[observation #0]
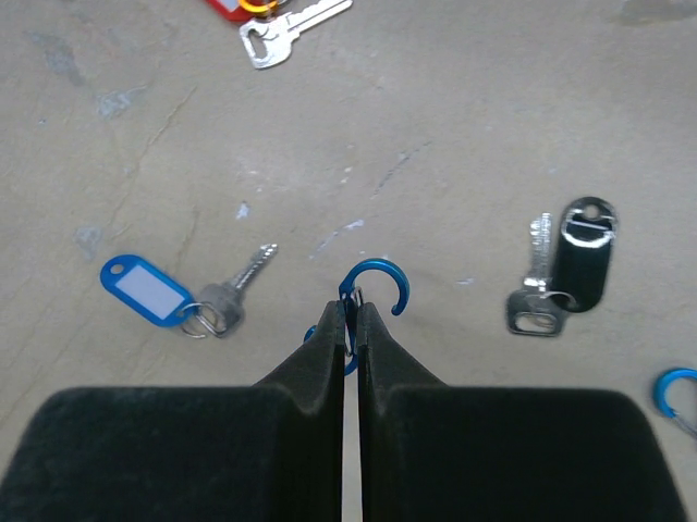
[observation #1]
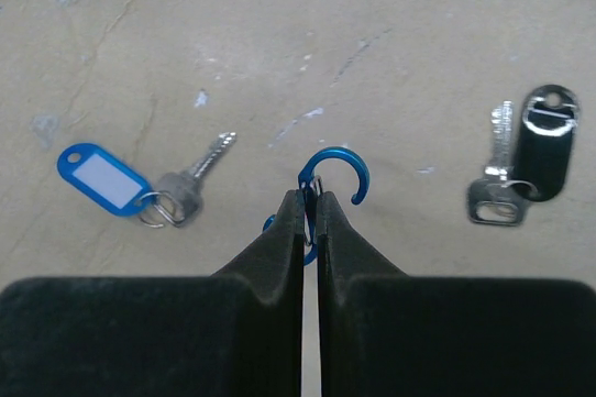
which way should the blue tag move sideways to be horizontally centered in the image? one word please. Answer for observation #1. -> Right.
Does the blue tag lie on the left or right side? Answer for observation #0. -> Left.
